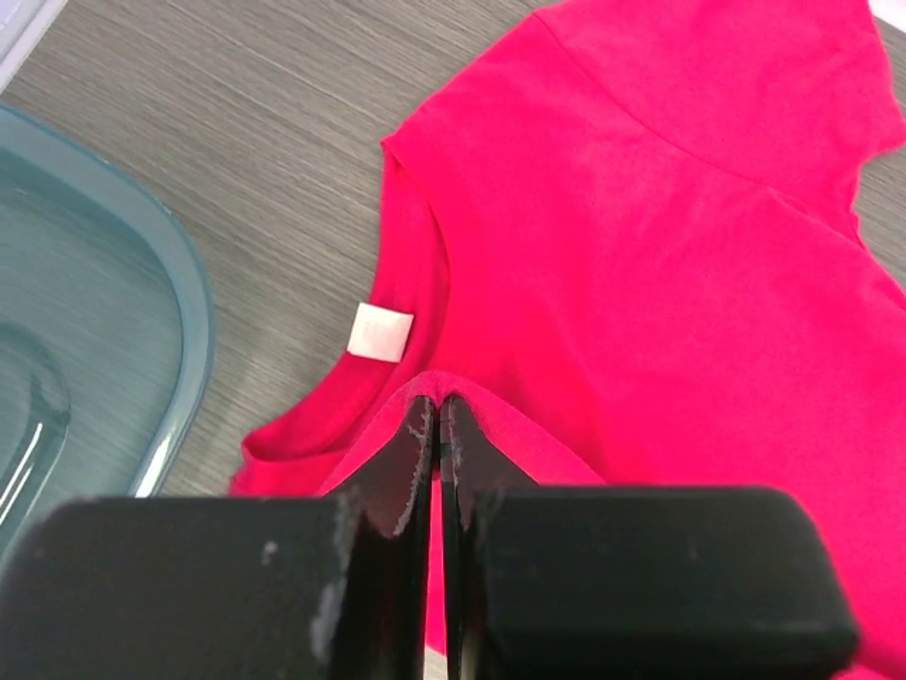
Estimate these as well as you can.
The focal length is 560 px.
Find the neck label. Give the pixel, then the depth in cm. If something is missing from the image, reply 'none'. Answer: (381, 332), 27.9 centimetres
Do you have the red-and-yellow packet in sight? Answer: no
